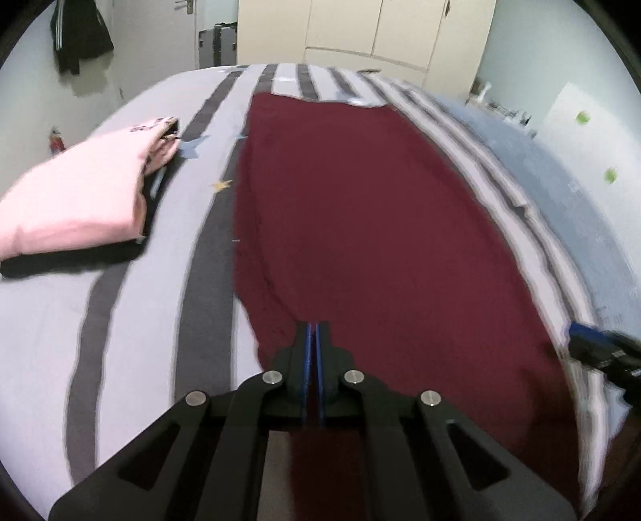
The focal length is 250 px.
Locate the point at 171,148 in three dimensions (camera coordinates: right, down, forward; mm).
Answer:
(-146, -115, 201)

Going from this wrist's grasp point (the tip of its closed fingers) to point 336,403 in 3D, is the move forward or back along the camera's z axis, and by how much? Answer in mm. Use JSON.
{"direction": "back", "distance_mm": 63}

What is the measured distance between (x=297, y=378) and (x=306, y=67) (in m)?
0.779

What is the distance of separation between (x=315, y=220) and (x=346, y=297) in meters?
0.069

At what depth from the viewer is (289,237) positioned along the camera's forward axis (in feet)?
0.596

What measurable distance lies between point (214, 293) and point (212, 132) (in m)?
0.242

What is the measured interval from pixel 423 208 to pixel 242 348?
0.672ft

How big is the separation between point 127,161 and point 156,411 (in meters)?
0.190

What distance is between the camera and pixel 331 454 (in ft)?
0.348

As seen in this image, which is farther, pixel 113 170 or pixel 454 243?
pixel 454 243

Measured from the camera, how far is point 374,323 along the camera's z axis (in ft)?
0.505

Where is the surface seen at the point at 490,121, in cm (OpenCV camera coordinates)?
(61.9, -49.5, 59.7)

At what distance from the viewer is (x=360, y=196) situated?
21.9 centimetres

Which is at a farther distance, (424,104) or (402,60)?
(402,60)

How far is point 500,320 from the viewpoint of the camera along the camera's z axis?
161 millimetres

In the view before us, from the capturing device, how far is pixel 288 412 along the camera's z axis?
0.208 ft

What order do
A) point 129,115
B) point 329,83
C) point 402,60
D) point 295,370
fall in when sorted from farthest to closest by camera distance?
point 402,60, point 329,83, point 129,115, point 295,370

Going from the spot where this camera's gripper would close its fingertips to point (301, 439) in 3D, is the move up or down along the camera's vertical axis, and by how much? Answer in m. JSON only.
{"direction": "down", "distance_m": 0.063}

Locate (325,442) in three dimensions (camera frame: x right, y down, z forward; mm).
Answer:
(5, 101, 110)

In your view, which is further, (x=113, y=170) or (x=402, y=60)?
(x=402, y=60)

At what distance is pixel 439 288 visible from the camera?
176 mm

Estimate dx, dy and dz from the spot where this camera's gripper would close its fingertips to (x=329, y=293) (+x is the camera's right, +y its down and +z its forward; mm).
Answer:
(10, -14, 31)

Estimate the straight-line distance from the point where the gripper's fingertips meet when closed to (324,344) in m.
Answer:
0.036

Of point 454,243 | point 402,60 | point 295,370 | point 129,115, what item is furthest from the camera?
point 402,60

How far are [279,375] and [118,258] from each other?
173 millimetres

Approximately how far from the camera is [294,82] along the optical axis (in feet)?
1.455

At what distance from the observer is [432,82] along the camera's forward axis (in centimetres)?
104.6
